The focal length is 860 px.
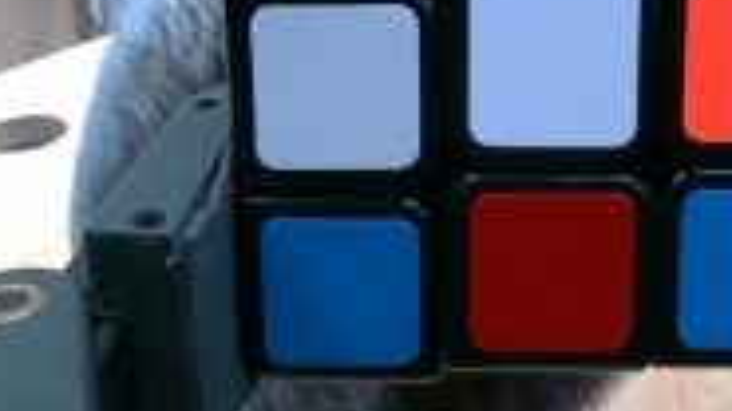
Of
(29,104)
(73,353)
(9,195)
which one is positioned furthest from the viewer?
(29,104)

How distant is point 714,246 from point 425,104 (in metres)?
0.031

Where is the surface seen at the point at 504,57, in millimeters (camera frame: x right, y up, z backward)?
(13, 14, -80)

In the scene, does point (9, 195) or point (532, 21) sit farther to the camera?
point (9, 195)

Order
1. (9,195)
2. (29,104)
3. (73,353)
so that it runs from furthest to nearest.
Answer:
1. (29,104)
2. (9,195)
3. (73,353)

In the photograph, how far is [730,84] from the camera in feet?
0.257

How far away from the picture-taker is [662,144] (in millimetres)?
81

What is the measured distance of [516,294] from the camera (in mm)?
86

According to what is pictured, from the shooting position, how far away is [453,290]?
87mm

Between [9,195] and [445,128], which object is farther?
[9,195]

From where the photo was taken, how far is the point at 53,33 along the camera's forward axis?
1.952 m

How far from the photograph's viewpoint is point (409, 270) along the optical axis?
87 millimetres

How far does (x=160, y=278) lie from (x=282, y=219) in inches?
0.61

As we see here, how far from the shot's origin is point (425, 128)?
83 millimetres

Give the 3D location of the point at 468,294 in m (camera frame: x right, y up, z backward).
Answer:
(0.010, -0.009, -0.086)

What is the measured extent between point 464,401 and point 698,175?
0.239 ft

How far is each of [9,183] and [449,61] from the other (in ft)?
1.357

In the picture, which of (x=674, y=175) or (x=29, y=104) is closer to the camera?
(x=674, y=175)

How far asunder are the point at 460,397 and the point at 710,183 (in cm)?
7.3

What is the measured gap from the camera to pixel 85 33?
6.416 feet

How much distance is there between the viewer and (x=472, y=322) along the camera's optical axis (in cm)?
8.7

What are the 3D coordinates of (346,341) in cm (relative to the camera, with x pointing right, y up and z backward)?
(-0.2, -1.4, -8.9)
